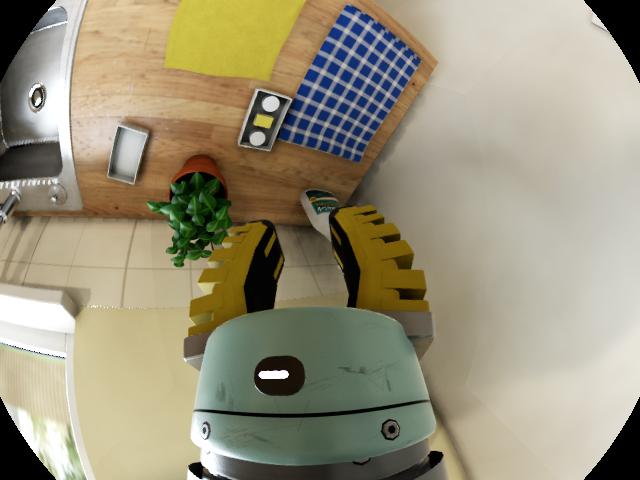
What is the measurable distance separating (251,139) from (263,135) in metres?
0.025

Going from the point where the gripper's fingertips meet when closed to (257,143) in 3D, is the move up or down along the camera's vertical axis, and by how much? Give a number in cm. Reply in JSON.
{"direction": "up", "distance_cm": 19.7}

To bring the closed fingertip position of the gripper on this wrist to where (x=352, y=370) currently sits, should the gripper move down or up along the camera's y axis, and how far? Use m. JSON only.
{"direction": "down", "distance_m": 0.020}

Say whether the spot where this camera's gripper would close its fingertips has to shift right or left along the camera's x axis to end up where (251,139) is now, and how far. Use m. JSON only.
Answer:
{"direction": "left", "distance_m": 0.127}

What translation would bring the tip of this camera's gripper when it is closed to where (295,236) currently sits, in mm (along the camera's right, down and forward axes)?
(-63, -14, 506)

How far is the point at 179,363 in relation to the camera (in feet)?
0.873

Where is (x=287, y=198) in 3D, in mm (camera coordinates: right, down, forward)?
(-86, -110, 560)

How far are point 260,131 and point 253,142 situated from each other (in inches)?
1.04

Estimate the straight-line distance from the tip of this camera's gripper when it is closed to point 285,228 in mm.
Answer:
520

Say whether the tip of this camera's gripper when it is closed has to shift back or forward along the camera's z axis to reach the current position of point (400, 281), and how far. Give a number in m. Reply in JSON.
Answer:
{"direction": "back", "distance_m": 0.050}

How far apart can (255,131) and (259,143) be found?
0.091 ft

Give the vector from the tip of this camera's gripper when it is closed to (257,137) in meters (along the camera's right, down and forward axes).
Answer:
(-0.115, -0.206, 0.260)

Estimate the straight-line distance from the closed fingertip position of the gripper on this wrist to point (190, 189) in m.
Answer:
0.281

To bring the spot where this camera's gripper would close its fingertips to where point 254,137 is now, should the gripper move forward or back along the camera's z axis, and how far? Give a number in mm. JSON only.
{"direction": "forward", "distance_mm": 257}

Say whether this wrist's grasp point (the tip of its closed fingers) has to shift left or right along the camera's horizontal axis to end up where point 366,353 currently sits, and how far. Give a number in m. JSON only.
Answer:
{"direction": "right", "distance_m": 0.017}

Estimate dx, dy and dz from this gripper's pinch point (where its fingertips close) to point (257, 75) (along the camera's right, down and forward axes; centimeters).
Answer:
(-10.4, -29.8, 17.6)

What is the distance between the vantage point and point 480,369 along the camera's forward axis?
0.326 metres

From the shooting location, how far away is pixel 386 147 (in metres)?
0.585

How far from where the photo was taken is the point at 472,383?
0.332m

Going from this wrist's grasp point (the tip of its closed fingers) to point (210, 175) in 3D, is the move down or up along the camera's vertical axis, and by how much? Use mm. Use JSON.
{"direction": "up", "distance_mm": 119}
